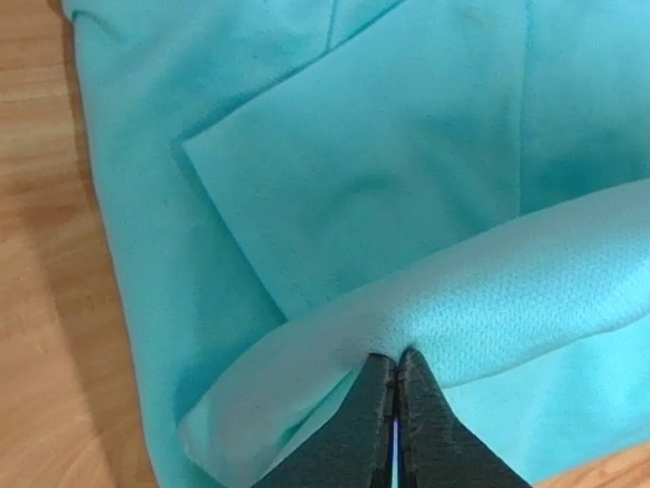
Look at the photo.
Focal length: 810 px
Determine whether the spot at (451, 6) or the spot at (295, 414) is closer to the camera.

The spot at (295, 414)

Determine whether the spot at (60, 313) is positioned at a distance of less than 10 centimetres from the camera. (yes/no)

No

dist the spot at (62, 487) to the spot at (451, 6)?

20.3 centimetres

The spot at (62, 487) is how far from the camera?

25.2 centimetres

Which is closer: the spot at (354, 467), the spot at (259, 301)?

The spot at (354, 467)

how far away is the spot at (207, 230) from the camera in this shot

25.3 centimetres

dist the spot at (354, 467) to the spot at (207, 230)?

17.0 centimetres

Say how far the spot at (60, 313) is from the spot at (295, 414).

11.2 centimetres

